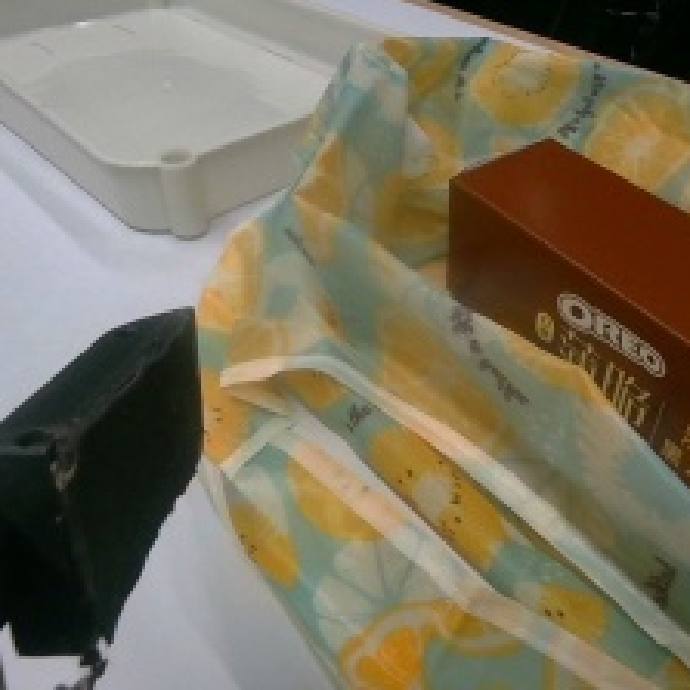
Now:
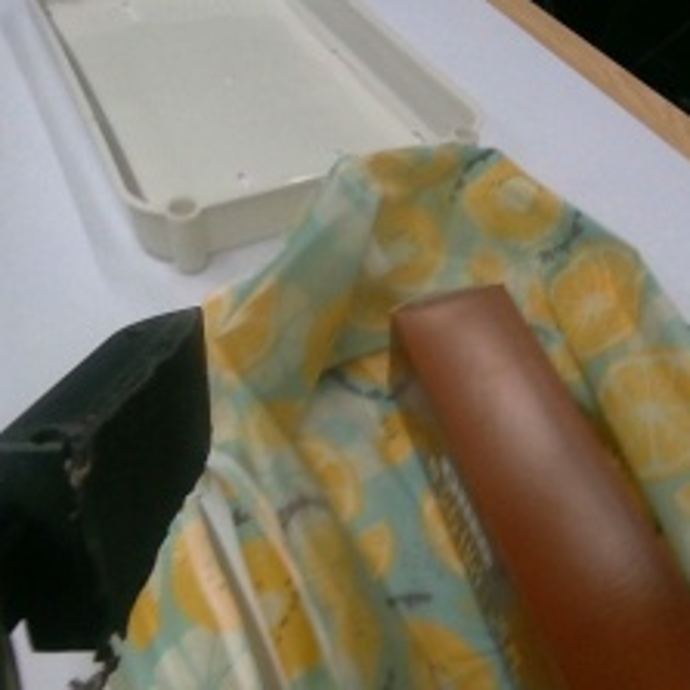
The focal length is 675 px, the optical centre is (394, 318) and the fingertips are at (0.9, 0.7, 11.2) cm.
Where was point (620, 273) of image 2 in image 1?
[657, 108]
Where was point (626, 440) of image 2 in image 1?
out of view
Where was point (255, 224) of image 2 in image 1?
[250, 182]
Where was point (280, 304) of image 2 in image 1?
[345, 168]
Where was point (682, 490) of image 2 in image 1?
out of view
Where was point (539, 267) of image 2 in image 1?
[564, 140]
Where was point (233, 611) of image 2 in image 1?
[387, 510]
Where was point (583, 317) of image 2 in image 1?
[632, 161]
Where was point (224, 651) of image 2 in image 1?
[395, 552]
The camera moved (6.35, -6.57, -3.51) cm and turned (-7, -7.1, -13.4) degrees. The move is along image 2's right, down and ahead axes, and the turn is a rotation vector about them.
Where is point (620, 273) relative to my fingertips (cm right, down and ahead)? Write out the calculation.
Same point in image 1: (657, 108)
Lens distortion: small
Corrected for the turn = (657, 108) rotated by (7, 7.1, 13.4) degrees = (830, 83)
Disparity in x = 830 - 620 = 210 px
Pixels from centre = 830 - 394 = 436 px
Depth = (focal length · move right - pixels from centre · move ahead) / disparity = (675 · 6.35 - 436 · (-3.51)) / 210 = (4286.25 - (-1530.36)) / 210 = 5816.61 / 210 = 27.7 cm
Right of the camera = (x - centre x) · depth / focal length = (620 - 394) · 27.7 / 675 = 9.3 cm
Down from the camera = (y - centre y) · depth / focal length = (273 - 318) · 27.7 / 675 = -1.8 cm
Offset = (right, down, depth) - fingertips = (9.3, -1.8, 27.7) - (0.9, 0.7, 11.2) = (8.4, -2.5, 16.5) cm
Would closing now pinch that exact spot? no
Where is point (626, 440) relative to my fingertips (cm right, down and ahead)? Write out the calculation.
Same point in image 1: out of view, so can't triangulate
Depth ≈ 24.7 cm
Right of the camera = (x - centre x) · depth / focal length = (626 - 394) · 24.7 / 675 = 8.5 cm
Down from the camera = (y - centre y) · depth / focal length = (440 - 318) · 24.7 / 675 = 4.5 cm
Offset = (right, down, depth) - fingertips = (8.5, 4.5, 24.7) - (0.9, 0.7, 11.2) = (7.6, 3.8, 13.5) cm
Would closing now pinch that exact spot? no
